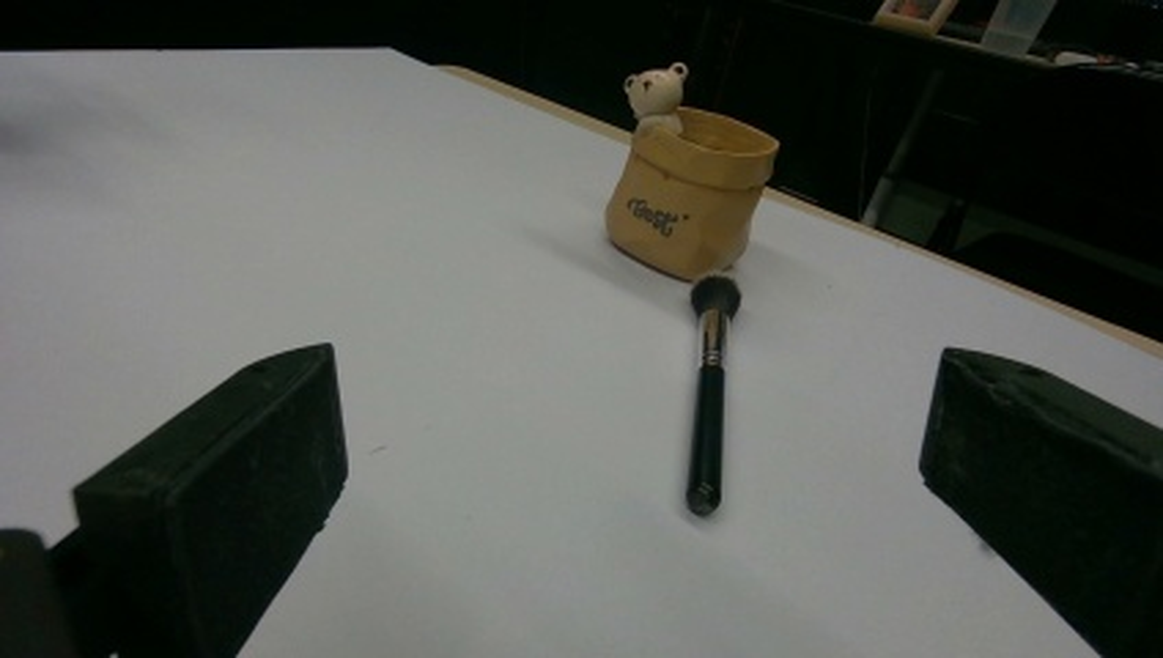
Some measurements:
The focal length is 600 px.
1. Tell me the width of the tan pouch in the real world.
72 mm.
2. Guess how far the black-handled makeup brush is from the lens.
230 mm.
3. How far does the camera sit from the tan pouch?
309 mm.
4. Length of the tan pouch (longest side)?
102 mm.
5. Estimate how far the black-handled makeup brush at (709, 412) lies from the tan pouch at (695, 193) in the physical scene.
130 mm.
